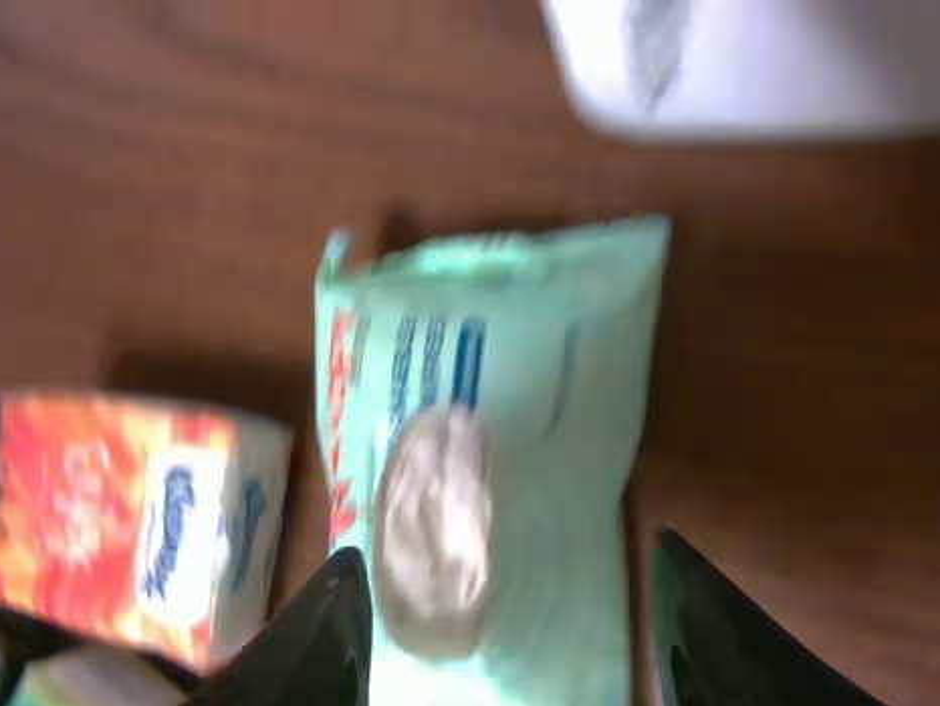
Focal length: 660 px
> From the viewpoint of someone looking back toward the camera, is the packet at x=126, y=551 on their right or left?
Right.
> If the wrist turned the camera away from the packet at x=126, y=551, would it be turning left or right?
Right.
